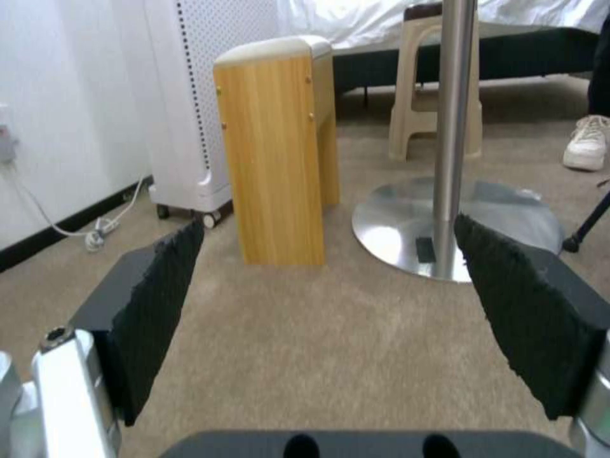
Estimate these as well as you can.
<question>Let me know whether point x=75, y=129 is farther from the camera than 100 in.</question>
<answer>No</answer>
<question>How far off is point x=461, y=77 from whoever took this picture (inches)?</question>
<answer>Roughly 29.8 in</answer>
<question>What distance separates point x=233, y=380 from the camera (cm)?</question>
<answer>Roughly 55.2 cm</answer>
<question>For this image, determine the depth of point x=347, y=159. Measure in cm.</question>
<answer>Roughly 142.9 cm</answer>
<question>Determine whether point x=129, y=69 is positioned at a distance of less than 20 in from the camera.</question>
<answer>No</answer>
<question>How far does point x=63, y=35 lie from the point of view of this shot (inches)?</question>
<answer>Roughly 43.4 in</answer>
